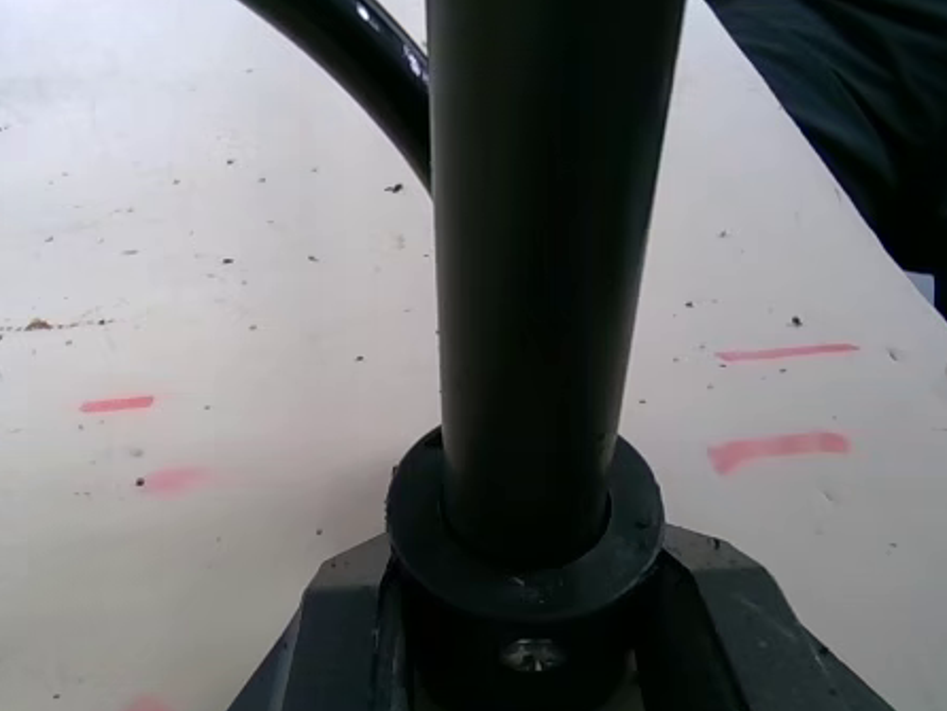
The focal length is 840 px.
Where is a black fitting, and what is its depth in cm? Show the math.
Pixel: (523, 648)
Edges: (403, 575), (638, 586)
Span in pixels = sqrt((638 - 403)^2 + (586 - 575)^2) = 235 px
Physical span: about 2.3 cm
Depth = focal length * physical span / span in pixels = 840 * 2.3 / 235 = 8.2 cm
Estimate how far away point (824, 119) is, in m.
0.546
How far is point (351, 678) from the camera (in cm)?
6.8
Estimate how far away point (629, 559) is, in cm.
8.1
